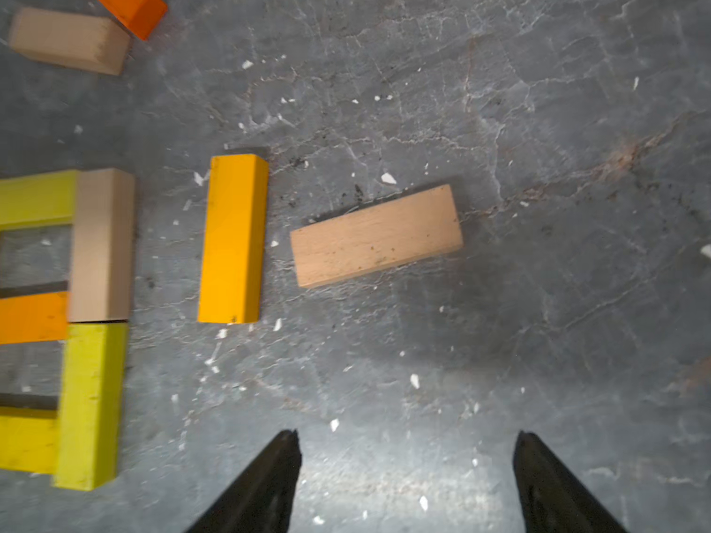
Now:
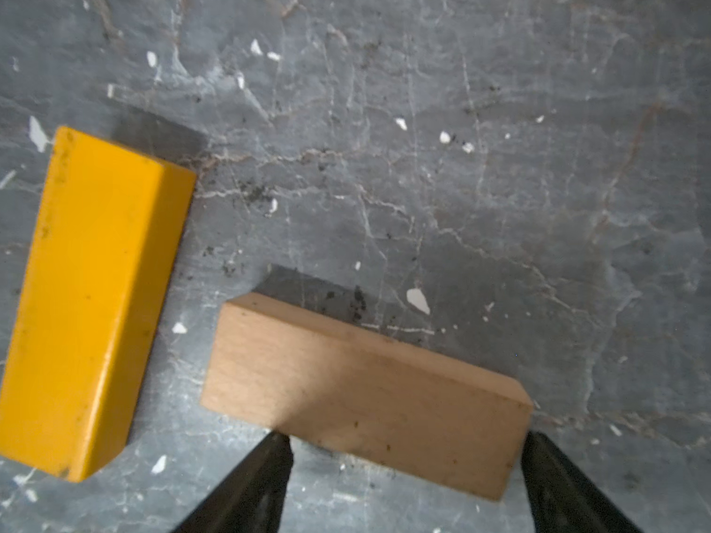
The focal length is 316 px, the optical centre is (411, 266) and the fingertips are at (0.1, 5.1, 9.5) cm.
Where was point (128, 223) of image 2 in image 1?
[245, 184]
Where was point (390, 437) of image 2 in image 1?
[391, 243]
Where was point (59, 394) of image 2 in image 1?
[226, 279]
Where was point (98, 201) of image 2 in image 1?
[231, 180]
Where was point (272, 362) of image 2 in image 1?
[323, 242]
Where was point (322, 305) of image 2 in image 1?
[341, 201]
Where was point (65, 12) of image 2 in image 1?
[203, 123]
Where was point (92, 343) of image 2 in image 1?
[238, 245]
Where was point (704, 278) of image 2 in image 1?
[536, 102]
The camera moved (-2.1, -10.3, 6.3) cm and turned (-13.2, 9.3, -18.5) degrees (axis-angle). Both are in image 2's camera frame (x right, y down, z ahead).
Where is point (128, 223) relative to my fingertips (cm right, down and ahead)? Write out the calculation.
Match in image 1: (245, 184)
Lens distortion: small
With the camera's turn undone = (245, 184) rotated by (13.2, -9.3, 18.5) degrees = (205, 14)
Parallax in y = 14 - 223 = -209 px
Pixels from centre = 14 - 266 = -252 px
Depth = (focal length · move down - pixels from centre · move ahead) / parallax = (316 · (-10.3) - (-252) · 6.3) / (-209) = (-3254.8 - (-1587.6)) / (-209) = -1667.2 / (-209) = 8.0 cm
Right of the camera = (x - centre x) · depth / focal length = (128 - 411) · 8.0 / 316 = -7.2 cm
Down from the camera = (y - centre y) · depth / focal length = (223 - 266) · 8.0 / 316 = -1.1 cm
From the fingertips = (right, down, depth) - fingertips = (-7.2, -1.1, 8.0) - (0.1, 5.1, 9.5) = (-7.3, -6.2, -1.5) cm
Between the fingers? no
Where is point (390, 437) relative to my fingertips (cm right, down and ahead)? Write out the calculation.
Match in image 1: (391, 243)
Lens distortion: small
With the camera's turn undone = (391, 243) rotated by (13.2, -9.3, 18.5) degrees = (358, 153)
Parallax in y = 153 - 437 = -284 px
Pixels from centre = 153 - 266 = -113 px
Depth = (focal length · move down - pixels from centre · move ahead) / parallax = (316 · (-10.3) - (-113) · 6.3) / (-284) = (-3254.8 - (-711.9)) / (-284) = -2542.9 / (-284) = 9.0 cm
Right of the camera ≈ -0.6 cm
Down from the camera ≈ 4.5 cm
From the fingertips = (right, down, depth) - fingertips = (-0.6, 4.5, 9.0) - (0.1, 5.1, 9.5) = (-0.7, -0.6, -0.5) cm
Between the fingers? yes
